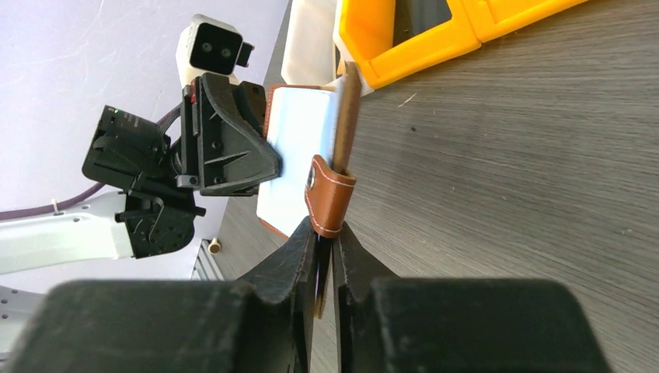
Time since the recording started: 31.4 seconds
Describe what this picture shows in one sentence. A black gripper at the bottom and a second robot arm on the left are at a flat item with a brown snap strap, above a grey wood-grain surface with a yellow-orange container at the top.
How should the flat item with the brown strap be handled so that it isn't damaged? Grip it gently, without bending it
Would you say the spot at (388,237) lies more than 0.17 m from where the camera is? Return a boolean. true
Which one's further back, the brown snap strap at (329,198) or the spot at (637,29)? the spot at (637,29)
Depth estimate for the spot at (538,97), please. 0.241 m
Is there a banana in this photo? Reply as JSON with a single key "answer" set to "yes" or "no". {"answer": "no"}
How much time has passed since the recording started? 31.4 seconds
